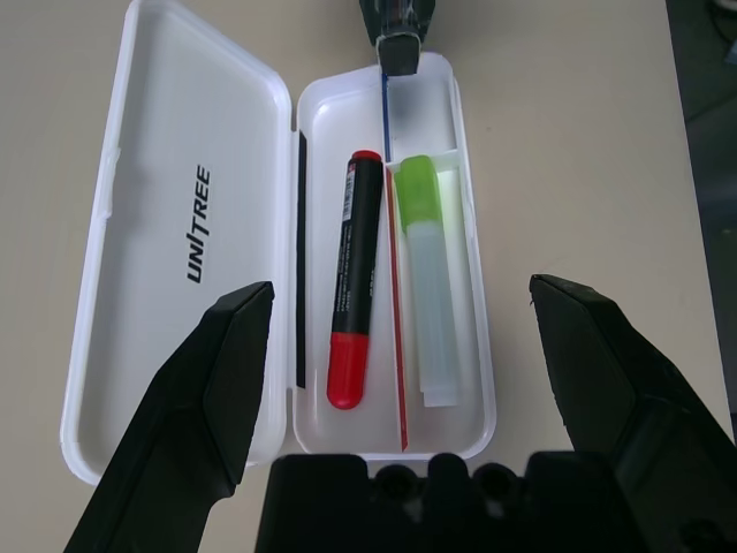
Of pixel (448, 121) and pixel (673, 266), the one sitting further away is pixel (448, 121).
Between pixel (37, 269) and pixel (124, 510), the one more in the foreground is pixel (124, 510).
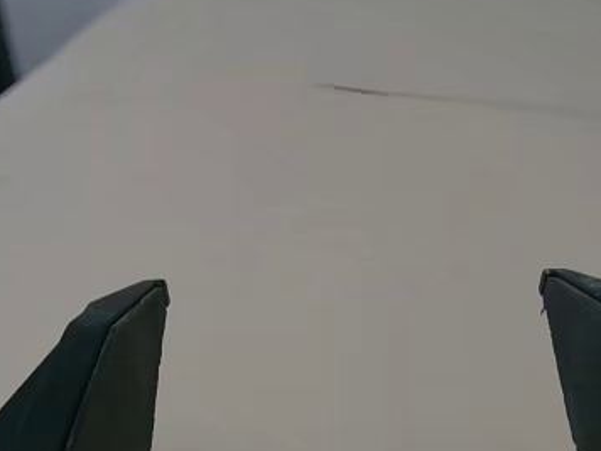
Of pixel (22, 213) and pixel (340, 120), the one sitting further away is pixel (340, 120).
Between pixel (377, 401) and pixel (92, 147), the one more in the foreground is pixel (377, 401).
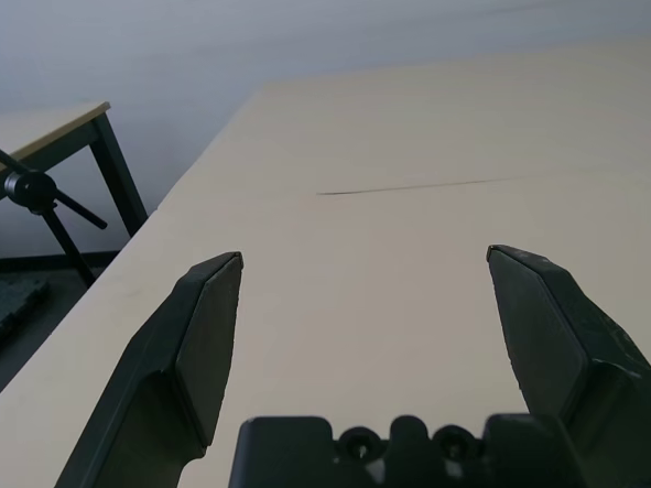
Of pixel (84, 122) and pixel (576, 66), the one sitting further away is pixel (84, 122).
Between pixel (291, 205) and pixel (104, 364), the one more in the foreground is pixel (104, 364).
